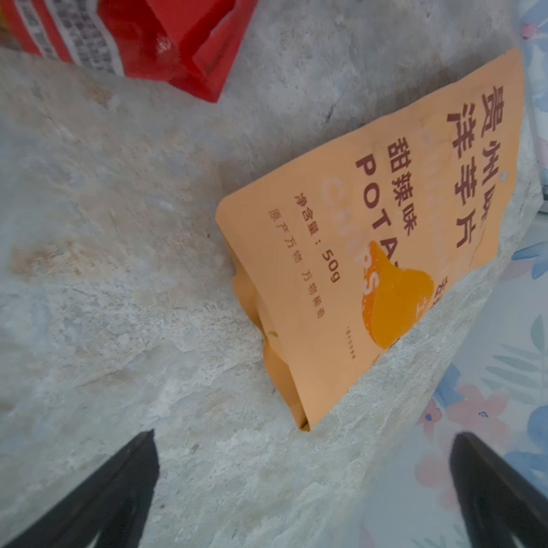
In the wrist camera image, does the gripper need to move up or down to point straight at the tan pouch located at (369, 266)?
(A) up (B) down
(A)
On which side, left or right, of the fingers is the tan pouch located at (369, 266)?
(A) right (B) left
(A)
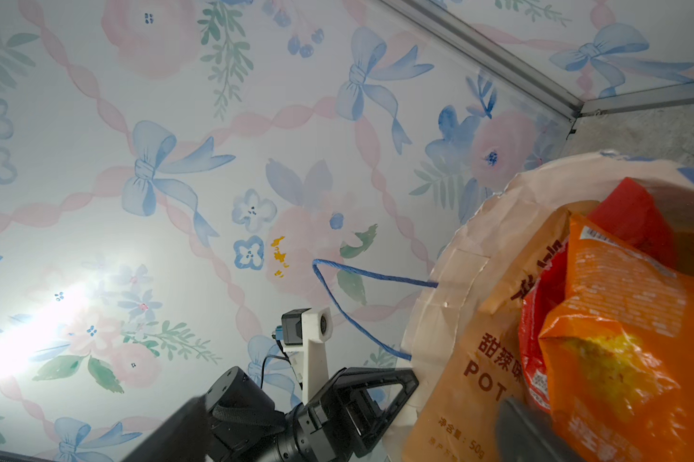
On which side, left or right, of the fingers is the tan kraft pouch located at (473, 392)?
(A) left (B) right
(B)
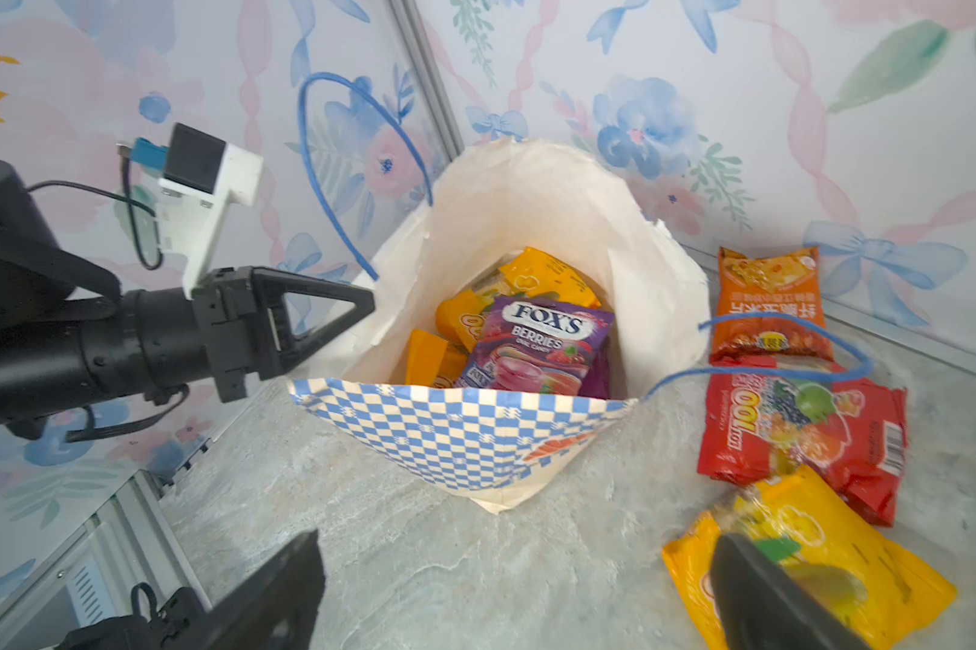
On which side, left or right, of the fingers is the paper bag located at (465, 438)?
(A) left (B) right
(A)
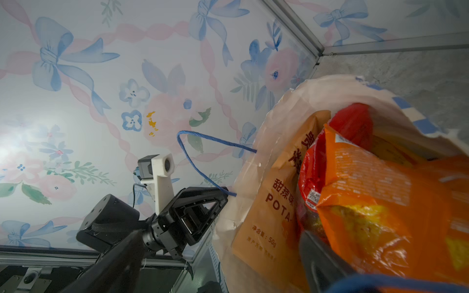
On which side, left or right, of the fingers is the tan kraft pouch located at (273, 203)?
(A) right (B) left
(A)
